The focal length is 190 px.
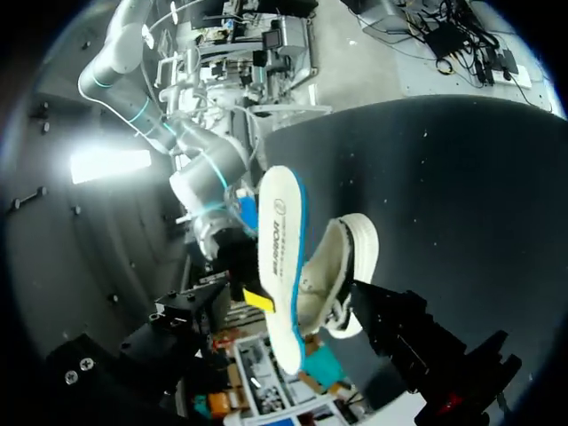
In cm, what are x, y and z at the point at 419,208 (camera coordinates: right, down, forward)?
(13.9, -1.1, 16.6)

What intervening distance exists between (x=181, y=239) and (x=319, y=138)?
5.833 meters

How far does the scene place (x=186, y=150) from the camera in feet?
1.494

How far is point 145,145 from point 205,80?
208.3 cm

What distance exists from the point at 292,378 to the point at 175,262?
13.568ft

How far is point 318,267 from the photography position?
0.305 metres

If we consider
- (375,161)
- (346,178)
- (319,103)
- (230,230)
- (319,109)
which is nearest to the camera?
(375,161)

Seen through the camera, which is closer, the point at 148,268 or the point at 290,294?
the point at 290,294

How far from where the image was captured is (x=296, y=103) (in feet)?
6.203

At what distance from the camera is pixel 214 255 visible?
0.921 ft

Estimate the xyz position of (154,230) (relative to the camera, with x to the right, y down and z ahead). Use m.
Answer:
(-3.318, 0.292, 3.754)

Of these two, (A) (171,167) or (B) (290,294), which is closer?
(B) (290,294)

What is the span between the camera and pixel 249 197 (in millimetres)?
1595

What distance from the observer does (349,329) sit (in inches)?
12.23

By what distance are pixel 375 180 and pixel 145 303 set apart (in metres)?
4.114

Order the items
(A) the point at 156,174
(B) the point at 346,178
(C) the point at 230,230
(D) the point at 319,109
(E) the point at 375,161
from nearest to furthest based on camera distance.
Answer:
1. (E) the point at 375,161
2. (B) the point at 346,178
3. (C) the point at 230,230
4. (D) the point at 319,109
5. (A) the point at 156,174

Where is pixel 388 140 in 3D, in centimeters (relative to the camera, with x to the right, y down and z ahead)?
(11.5, -9.1, 18.4)

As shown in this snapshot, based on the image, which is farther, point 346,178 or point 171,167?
point 171,167

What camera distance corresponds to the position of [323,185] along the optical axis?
1.182 feet

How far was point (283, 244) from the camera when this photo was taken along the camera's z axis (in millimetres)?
144

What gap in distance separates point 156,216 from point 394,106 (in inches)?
203.51

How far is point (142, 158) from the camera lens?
89.04 inches

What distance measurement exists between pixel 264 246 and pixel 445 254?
18.6 cm
